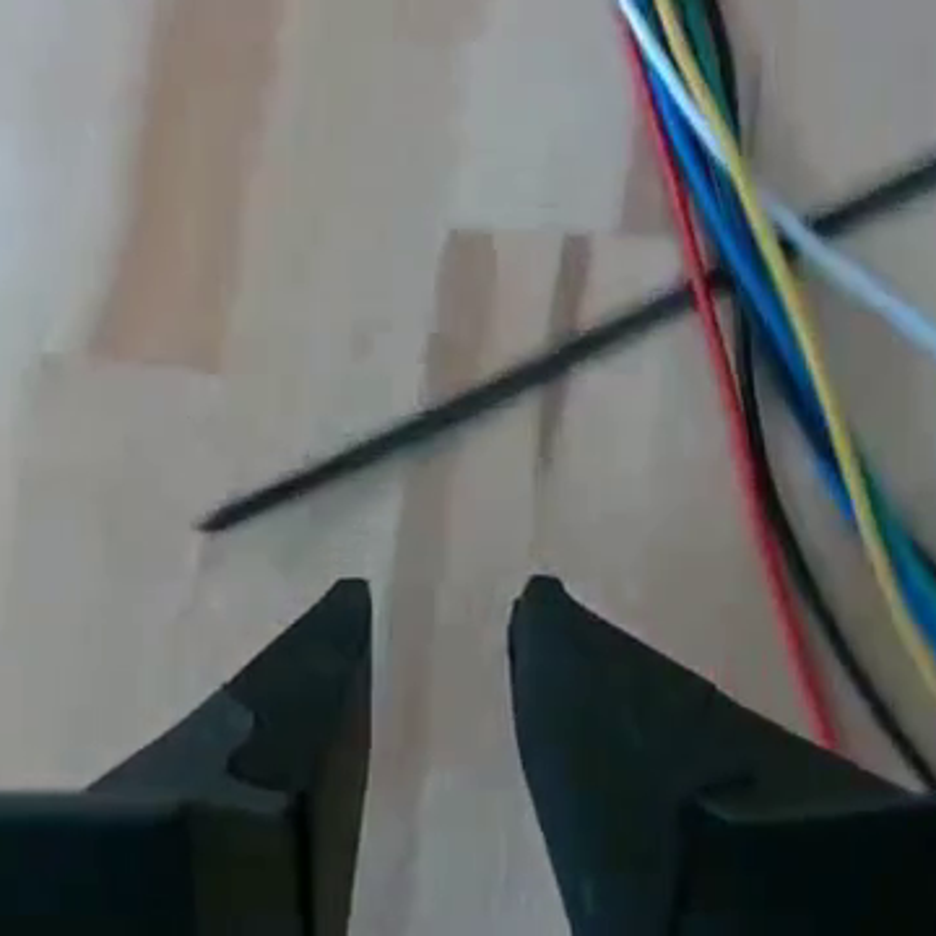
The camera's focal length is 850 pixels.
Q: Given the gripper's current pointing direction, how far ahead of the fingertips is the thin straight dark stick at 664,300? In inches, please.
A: To be level with the thin straight dark stick at 664,300, the gripper must still advance 2.2 in.
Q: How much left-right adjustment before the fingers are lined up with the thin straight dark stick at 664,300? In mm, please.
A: The left/right displacement of the thin straight dark stick at 664,300 relative to the tool tip is 44 mm right.
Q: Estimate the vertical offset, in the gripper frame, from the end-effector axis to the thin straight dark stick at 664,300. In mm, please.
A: In gripper coordinates, the vertical correction needed to align with the thin straight dark stick at 664,300 is 33 mm up.
